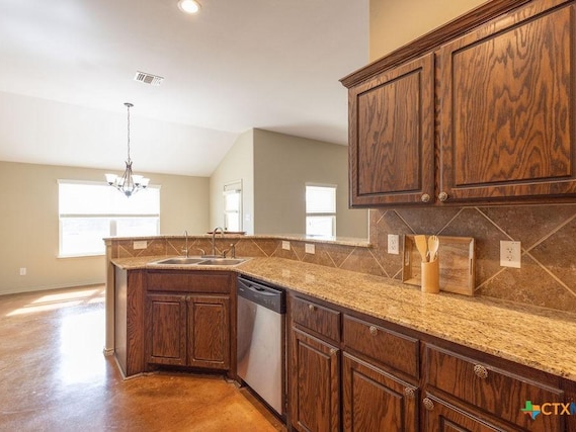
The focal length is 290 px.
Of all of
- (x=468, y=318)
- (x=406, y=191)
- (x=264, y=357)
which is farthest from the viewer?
(x=264, y=357)

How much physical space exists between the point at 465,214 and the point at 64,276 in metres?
6.59

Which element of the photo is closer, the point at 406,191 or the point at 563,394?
the point at 563,394

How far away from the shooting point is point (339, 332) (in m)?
1.44

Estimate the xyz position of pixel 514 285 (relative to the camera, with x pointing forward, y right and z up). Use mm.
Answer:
(1387, 1075, -331)

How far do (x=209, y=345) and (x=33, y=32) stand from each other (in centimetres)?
298

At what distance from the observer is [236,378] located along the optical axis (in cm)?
233

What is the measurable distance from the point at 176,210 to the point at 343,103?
4.51 metres

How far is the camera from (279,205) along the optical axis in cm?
529

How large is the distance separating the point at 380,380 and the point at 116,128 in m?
5.37

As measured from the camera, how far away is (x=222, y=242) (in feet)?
10.0

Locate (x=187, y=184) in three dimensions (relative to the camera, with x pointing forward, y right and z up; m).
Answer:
(6.83, -2.33, 0.73)

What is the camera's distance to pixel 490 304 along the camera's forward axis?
4.51ft

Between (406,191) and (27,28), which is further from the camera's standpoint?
(27,28)

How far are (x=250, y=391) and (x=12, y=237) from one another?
17.8 ft

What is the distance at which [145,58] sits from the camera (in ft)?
9.38

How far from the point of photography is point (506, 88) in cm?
116

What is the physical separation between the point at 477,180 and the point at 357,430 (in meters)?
1.24

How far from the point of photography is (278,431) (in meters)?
1.84

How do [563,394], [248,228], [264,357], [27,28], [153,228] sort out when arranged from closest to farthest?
1. [563,394]
2. [264,357]
3. [27,28]
4. [248,228]
5. [153,228]

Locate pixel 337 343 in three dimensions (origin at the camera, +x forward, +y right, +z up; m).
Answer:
(1.45, 0.24, -0.63)

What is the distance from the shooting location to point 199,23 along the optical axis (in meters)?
2.34

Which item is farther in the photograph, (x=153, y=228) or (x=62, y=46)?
(x=153, y=228)
